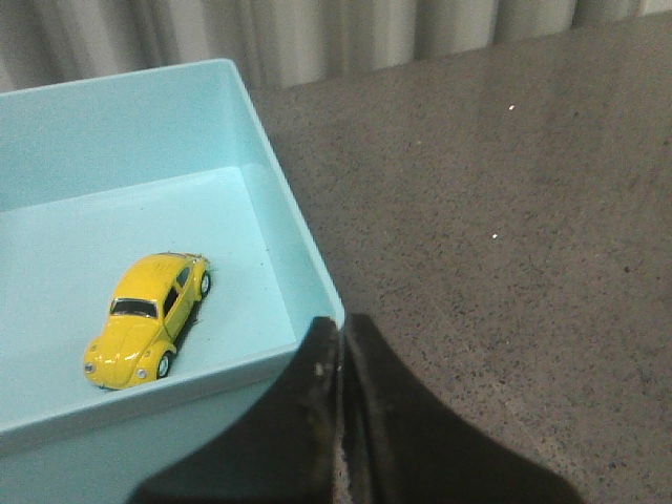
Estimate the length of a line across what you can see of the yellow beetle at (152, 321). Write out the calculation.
Real size ≈ 4.3 cm
Edge pixels: (112, 301), (177, 334)
Apparent size = √((177 - 112)² + (334 - 301)²) = 73 px
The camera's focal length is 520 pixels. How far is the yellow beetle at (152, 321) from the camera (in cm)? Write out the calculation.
Distance = focal length × real size / apparent size = 520 × 4.3 / 73 = 30.6 cm
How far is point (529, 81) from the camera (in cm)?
64.3
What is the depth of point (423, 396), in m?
0.08
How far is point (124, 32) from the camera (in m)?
0.56
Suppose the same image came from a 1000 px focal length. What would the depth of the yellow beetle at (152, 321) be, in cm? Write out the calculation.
Distance = focal length × real size / apparent size = 1000 × 4.3 / 73 = 58.9 cm
